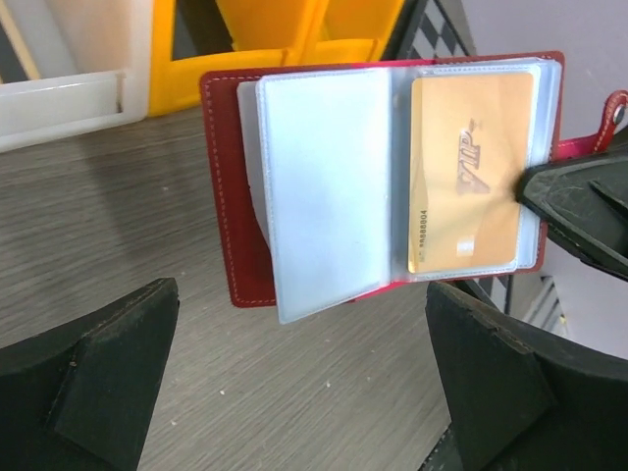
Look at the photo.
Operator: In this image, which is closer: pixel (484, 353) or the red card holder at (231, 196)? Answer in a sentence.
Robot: Looking at pixel (484, 353) and the red card holder at (231, 196), what sits nearer the lens is pixel (484, 353).
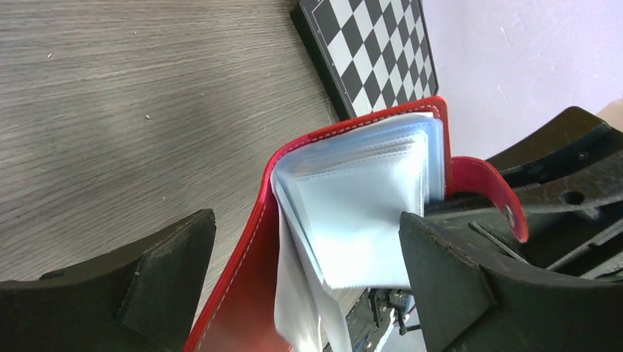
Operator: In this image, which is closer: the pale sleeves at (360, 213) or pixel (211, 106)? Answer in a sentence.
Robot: Looking at the pale sleeves at (360, 213) and pixel (211, 106), what sits nearer the lens is the pale sleeves at (360, 213).
